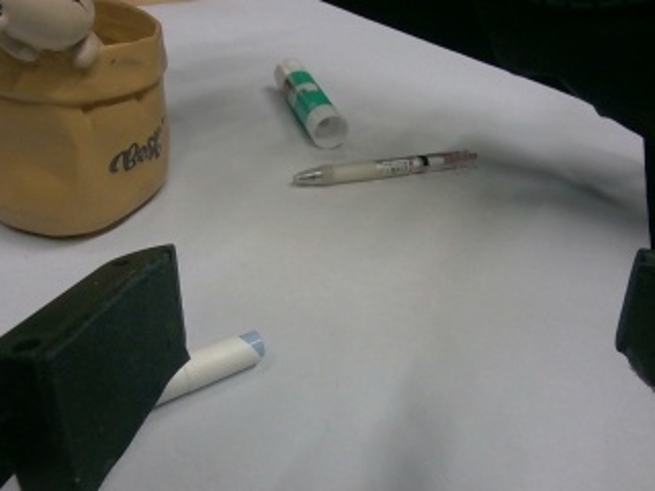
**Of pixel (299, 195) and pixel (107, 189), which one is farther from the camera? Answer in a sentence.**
Measured from the camera, the farther of pixel (107, 189) and pixel (299, 195) is pixel (299, 195).

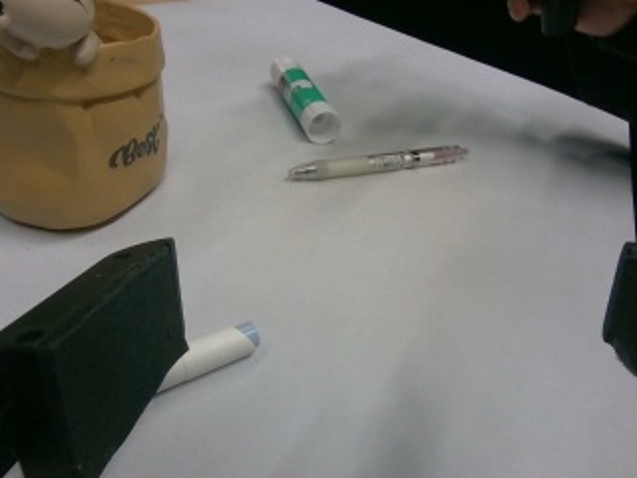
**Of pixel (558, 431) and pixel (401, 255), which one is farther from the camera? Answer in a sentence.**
Measured from the camera, the farther of pixel (401, 255) and pixel (558, 431) is pixel (401, 255).

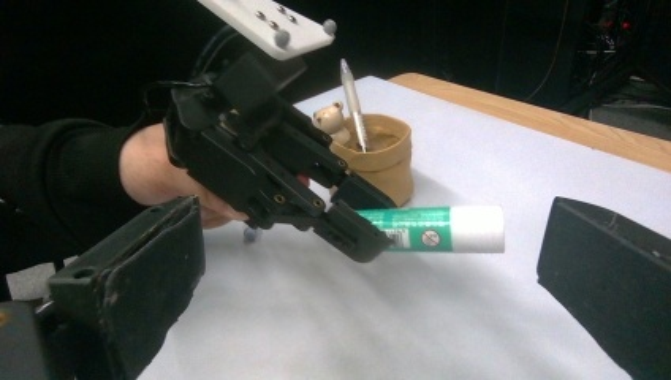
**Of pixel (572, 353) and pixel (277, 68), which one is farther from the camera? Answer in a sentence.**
Measured from the camera, the farther of pixel (277, 68) and pixel (572, 353) is pixel (572, 353).

